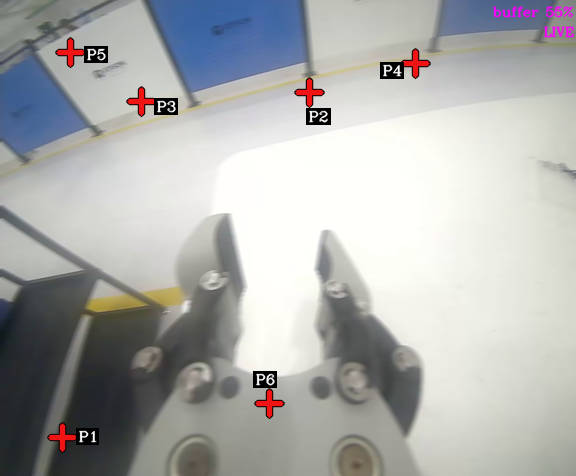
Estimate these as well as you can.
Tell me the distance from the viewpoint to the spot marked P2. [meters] Depth: 2.25 m.
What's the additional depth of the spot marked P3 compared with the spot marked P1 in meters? 1.81 m, approximately.
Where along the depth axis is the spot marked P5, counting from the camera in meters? Its depth is about 2.03 m.
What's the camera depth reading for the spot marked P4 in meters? Looks like 2.19 m.
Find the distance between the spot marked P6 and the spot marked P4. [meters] About 3.23 m apart.
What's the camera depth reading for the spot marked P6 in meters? 0.05 m, roughly.
